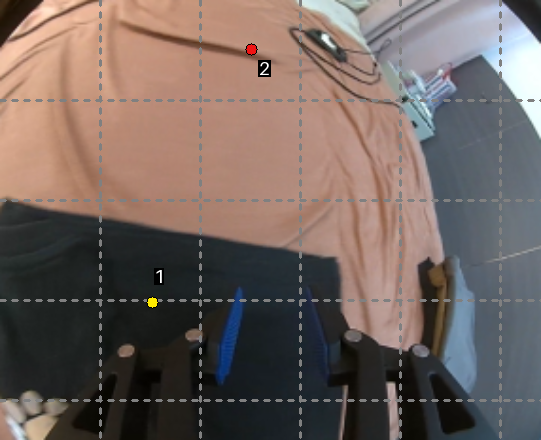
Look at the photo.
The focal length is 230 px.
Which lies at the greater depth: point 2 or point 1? point 2
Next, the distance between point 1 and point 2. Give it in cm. 31.5 centimetres
